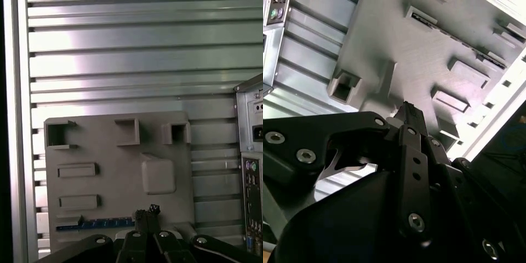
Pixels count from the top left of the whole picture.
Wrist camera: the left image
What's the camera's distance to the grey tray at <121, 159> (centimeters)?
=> 32.3 centimeters or so.
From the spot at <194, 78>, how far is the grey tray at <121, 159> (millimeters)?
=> Approximately 168 millimeters.
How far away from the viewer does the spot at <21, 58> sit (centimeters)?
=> Somewhere near 33.3 centimeters.
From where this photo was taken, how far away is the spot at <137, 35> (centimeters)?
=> Roughly 33.9 centimeters from the viewpoint.
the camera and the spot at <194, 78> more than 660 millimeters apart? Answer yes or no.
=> No
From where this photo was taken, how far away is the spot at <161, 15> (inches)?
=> I'd estimate 13.5 inches.
